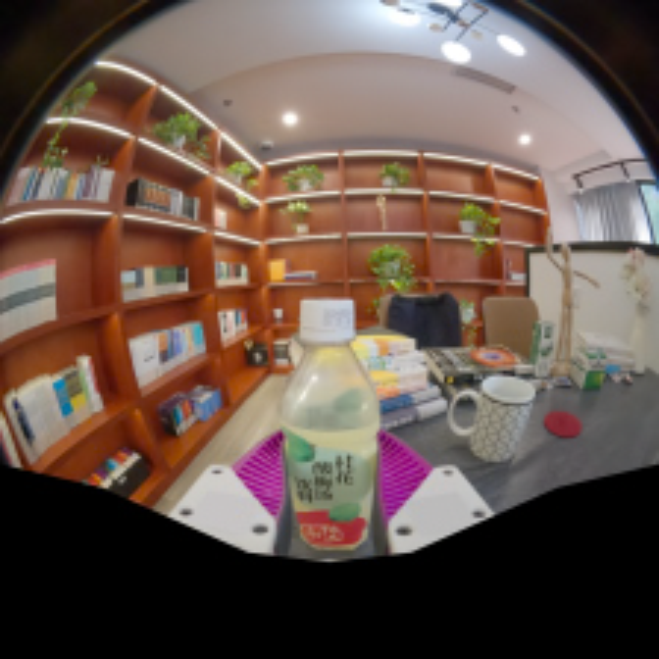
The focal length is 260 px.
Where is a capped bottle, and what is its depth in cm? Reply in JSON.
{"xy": [330, 436], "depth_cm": 10.4}
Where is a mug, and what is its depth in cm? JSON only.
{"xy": [498, 416], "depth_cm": 23.6}
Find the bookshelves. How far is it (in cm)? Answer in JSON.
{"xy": [133, 236], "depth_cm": 109.0}
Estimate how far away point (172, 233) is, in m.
1.449
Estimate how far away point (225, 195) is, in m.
1.993
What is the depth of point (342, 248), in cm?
248.6
